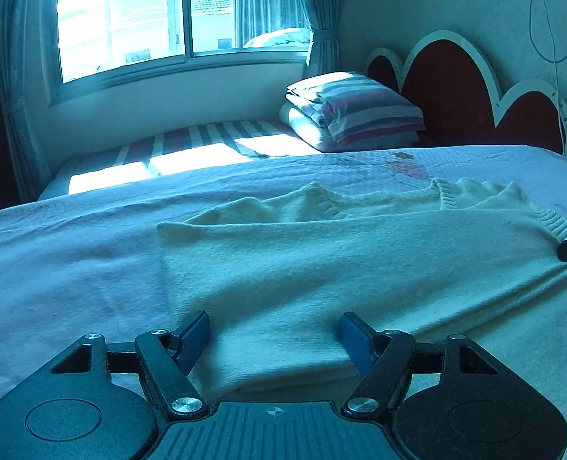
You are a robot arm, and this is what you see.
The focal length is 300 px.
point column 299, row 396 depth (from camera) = 0.123 m.
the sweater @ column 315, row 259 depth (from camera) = 0.197 m.
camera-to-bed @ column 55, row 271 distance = 0.196 m.
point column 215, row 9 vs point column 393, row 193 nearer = Point column 393, row 193.
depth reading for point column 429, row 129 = 1.356 m.
